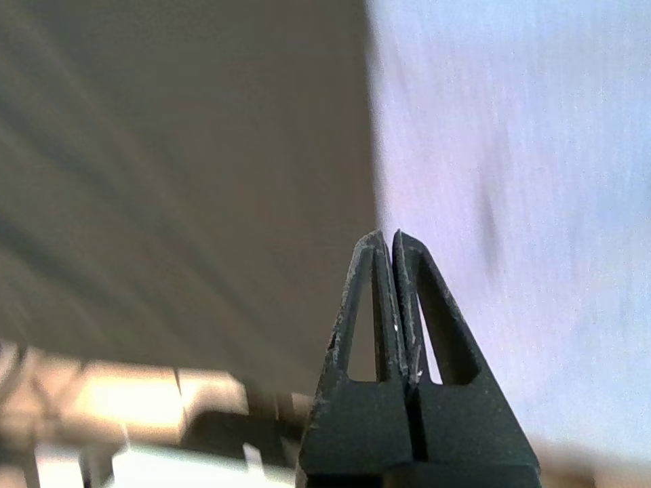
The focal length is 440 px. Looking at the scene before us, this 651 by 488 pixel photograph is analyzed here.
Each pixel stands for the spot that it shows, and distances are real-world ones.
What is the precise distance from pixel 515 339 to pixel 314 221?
11.7 cm

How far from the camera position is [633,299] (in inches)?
7.31

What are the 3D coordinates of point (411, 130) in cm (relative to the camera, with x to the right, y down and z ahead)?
(3.6, -4.8, 18.1)

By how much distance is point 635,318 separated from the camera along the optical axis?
0.622 feet

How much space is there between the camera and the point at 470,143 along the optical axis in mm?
176

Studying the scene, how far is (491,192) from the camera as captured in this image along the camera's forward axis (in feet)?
0.598

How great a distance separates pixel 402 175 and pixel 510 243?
2.26 inches

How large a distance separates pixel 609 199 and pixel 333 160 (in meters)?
0.117

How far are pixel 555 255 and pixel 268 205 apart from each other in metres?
0.136

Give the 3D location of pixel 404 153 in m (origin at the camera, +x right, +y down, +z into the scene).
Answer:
(0.034, -0.039, 0.186)

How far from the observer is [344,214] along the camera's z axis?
0.675ft

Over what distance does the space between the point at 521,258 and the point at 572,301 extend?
0.033 metres

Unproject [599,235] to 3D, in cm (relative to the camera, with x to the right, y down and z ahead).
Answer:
(11.7, -0.4, 17.7)

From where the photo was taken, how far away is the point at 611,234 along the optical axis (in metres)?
0.176

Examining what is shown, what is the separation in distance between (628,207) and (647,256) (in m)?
0.025

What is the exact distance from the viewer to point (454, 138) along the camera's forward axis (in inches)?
6.97

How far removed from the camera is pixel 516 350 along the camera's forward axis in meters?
0.214

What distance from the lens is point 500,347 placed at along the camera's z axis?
216mm
